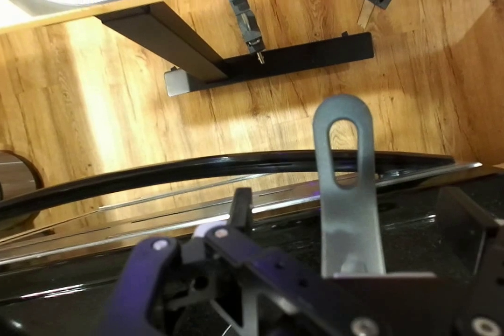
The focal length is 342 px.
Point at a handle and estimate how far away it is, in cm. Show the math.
Location: (350, 224)
Edge pixels: (319, 187), (375, 184)
Apparent size = sqrt((375 - 319)^2 + (187 - 184)^2) = 56 px
Actual size ≈ 2.7 cm
Depth = focal length * actual size / apparent size = 342 * 2.7 / 56 = 16.5 cm
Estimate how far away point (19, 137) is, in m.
1.258
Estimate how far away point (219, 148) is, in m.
1.203
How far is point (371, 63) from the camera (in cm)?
115.0
